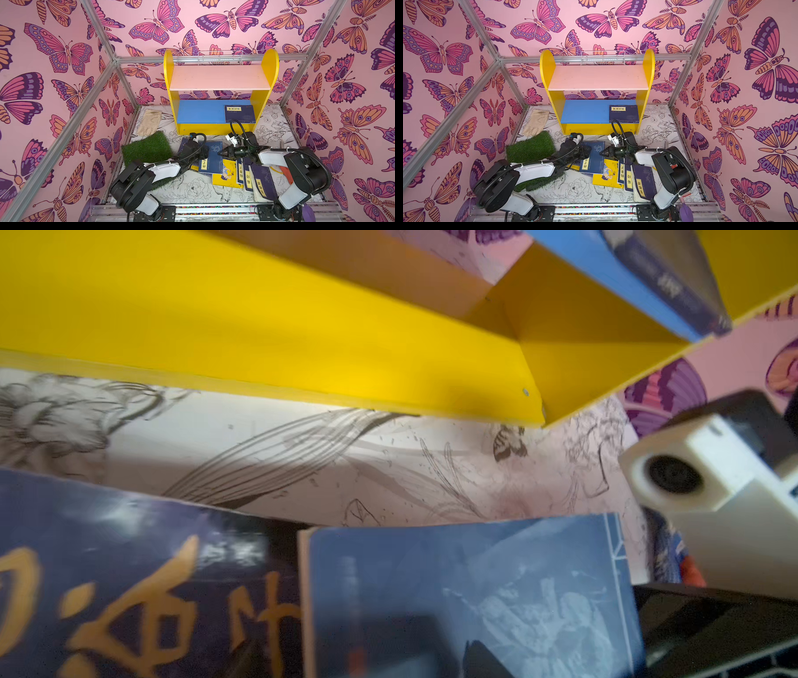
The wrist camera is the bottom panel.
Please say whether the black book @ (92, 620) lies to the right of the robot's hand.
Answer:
No
